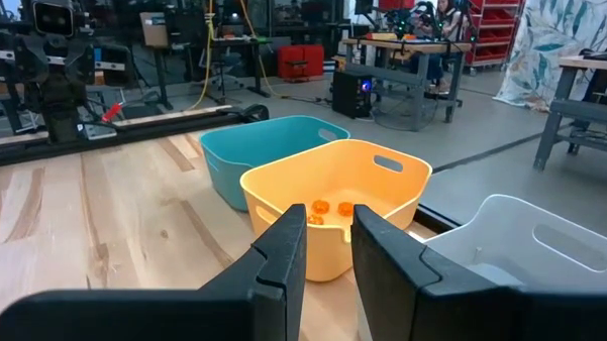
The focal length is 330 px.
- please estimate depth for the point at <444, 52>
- The camera is 336.2cm from the point at <444, 52>.
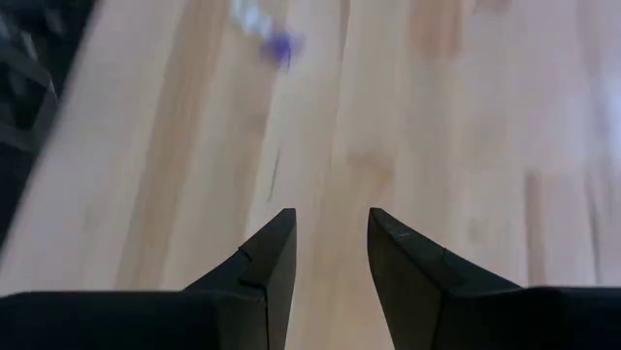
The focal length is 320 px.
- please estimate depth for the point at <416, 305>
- The camera is 7.1cm from the point at <416, 305>.
